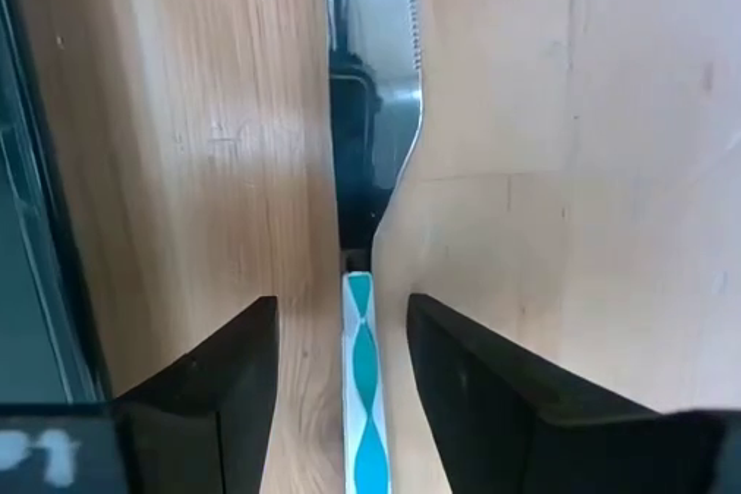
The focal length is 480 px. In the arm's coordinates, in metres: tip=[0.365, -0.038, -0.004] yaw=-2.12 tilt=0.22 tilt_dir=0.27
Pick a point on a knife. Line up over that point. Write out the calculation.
Knife: pixel (363, 393)
Spot straight below the gripper: (352, 303)
Error right in the image ≈ 0.003 m
Error up in the image ≈ -0.025 m
Image right, in the arm's axes = (cos(yaw), sin(yaw)) = (cos(-2.12), sin(-2.12)) = (-0.522, -0.853)
Image up, in the arm's axes = (-sin(yaw), cos(yaw)) = (0.853, -0.522)
Move = error right * image right + error up * image up = 0.003 * (-0.522, -0.853) + (-0.025) * (0.853, -0.522) = (-0.023, 0.010) m
Target = tip + move = (0.365, -0.038) + (-0.023, 0.010) = (0.342, -0.028) m
Distance to move = sqrt((-0.023)^2 + 0.010^2) = 0.025 m
Lined up to begin with (within 0.02 m)? 0.025 >= 0.02, so no
